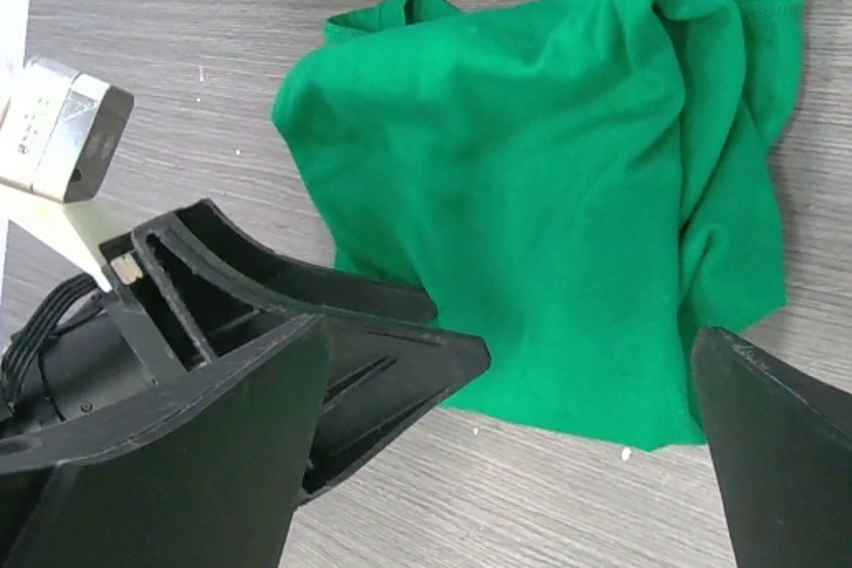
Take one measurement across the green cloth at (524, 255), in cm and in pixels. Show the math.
Real size: about 18.1 cm
Edges: (512, 422), (543, 0)
Size in pixels = sqrt((543 - 512)^2 + (422 - 0)^2) = 423 px
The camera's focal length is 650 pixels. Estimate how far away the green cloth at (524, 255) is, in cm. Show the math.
Depth = focal length * real size / size in pixels = 650 * 18.1 / 423 = 27.8 cm
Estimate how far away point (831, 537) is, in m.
0.084
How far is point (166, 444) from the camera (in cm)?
8.1
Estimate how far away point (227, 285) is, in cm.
19.3
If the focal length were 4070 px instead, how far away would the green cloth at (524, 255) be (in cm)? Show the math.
Depth = focal length * real size / size in pixels = 4070 * 18.1 / 423 = 174.2 cm
